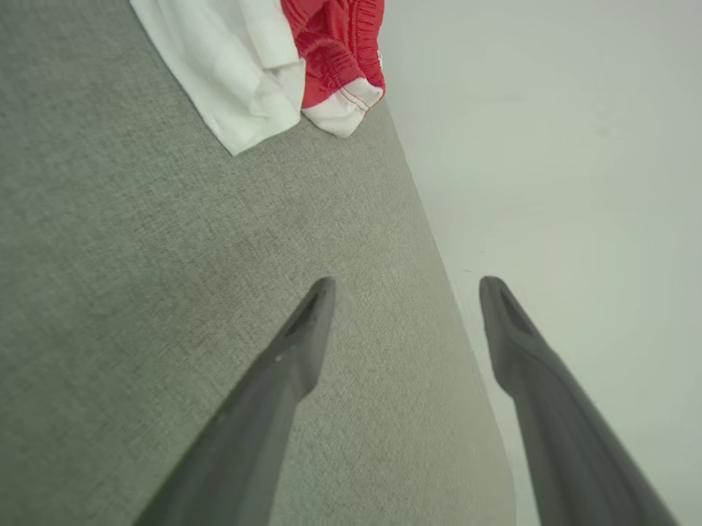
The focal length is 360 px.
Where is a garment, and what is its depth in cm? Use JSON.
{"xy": [221, 39], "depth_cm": 12.9}
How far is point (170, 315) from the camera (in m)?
0.124
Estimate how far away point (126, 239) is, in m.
0.114
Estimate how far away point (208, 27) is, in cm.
12.6
